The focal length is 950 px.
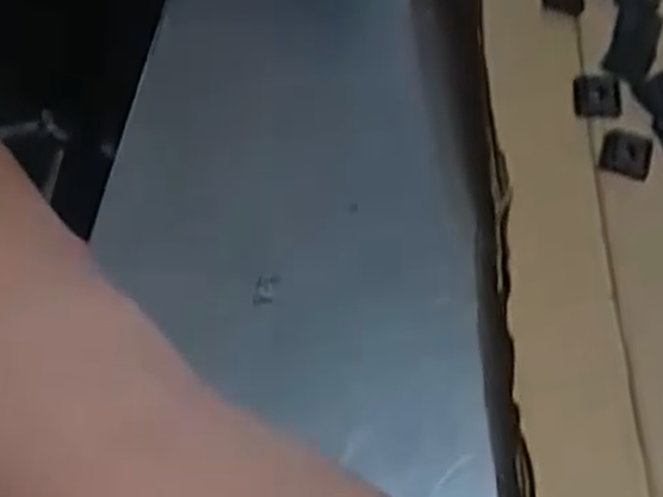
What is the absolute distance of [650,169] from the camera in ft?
0.960

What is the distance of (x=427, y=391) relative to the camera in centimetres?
65.3

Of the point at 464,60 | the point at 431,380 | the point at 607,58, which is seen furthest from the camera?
the point at 431,380

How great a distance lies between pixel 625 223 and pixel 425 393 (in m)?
0.381

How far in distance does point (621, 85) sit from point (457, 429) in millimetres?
407

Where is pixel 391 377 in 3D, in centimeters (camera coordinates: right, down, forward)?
(4.1, 8.8, 65.9)

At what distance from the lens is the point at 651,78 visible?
0.306 m

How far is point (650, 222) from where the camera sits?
289 millimetres

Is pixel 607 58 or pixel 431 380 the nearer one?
pixel 607 58

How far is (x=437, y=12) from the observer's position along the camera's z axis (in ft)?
1.337

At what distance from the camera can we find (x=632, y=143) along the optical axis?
0.960ft

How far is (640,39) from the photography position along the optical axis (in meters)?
0.312

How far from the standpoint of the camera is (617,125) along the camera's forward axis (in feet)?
0.967

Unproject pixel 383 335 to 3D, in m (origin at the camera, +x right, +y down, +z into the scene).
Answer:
(0.035, 0.058, 0.642)

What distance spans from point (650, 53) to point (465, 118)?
170 mm

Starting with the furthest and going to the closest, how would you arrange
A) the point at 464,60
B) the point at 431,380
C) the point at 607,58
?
1. the point at 431,380
2. the point at 464,60
3. the point at 607,58

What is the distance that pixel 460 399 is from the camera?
25.62 inches

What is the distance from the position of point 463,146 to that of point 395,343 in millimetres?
172

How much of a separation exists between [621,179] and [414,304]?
319 mm

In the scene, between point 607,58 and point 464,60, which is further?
point 464,60

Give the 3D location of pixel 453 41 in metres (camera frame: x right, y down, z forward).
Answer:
(0.054, -0.092, 0.424)
